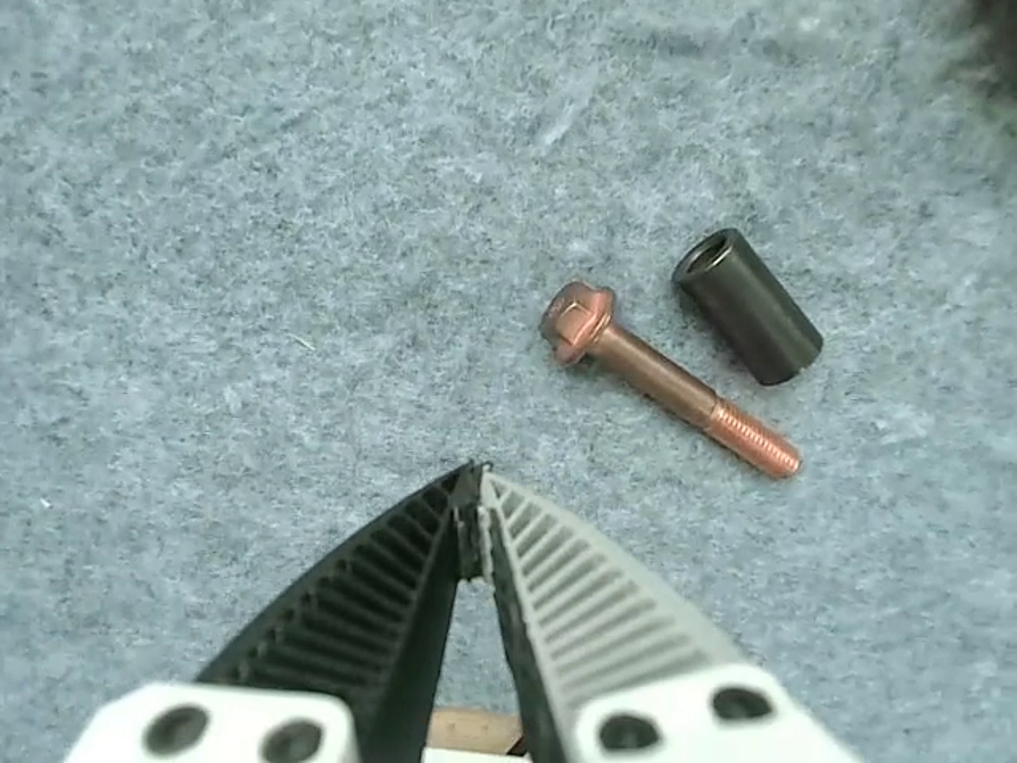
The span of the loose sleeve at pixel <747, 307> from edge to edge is 17 mm.
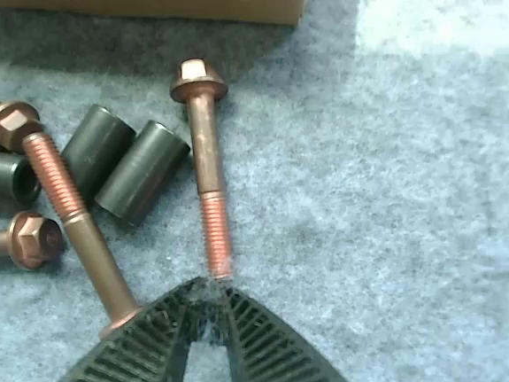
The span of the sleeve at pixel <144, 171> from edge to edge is 18 mm.
